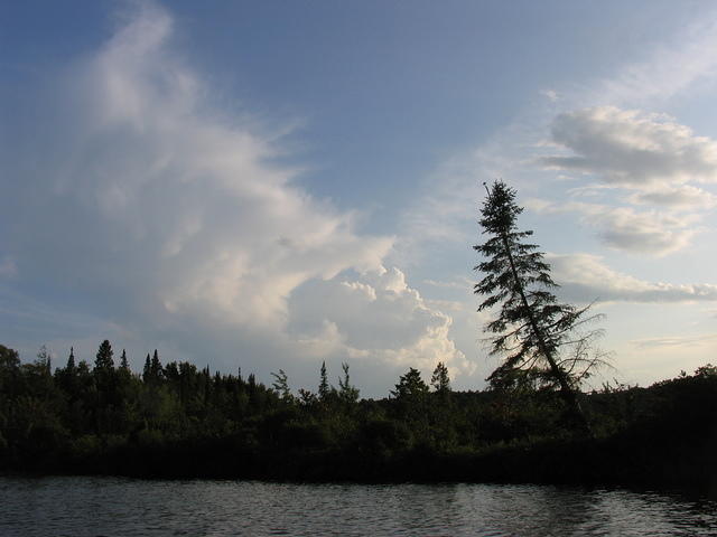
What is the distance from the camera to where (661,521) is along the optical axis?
2795 cm

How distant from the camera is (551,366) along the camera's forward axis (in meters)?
48.7

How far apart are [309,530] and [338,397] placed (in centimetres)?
5018

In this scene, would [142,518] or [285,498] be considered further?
[285,498]

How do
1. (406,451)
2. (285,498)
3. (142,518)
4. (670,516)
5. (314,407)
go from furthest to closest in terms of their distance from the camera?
1. (314,407)
2. (406,451)
3. (285,498)
4. (142,518)
5. (670,516)

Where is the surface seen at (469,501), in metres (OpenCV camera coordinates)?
(6.89, 14.45, 38.34)

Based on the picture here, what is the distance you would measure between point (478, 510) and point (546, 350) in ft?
58.9

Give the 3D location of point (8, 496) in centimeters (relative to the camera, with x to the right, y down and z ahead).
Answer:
(-2726, 1775, 4828)

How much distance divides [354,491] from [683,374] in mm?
25789

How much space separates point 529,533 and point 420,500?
1407 centimetres

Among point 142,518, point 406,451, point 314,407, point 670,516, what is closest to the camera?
point 670,516

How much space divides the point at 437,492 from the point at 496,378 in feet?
34.1

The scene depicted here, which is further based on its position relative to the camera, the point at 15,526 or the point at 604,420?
the point at 604,420

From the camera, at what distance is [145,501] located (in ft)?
144

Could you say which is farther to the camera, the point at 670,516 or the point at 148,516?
the point at 148,516

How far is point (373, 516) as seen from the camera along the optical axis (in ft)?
111

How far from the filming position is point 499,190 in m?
54.2

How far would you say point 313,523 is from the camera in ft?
105

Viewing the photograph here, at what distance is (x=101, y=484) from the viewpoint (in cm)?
5891

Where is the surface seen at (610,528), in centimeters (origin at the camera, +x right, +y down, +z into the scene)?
(1088, 1126, 2681)

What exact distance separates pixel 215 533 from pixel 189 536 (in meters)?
1.35

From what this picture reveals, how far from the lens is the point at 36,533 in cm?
3025

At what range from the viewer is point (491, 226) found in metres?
53.3
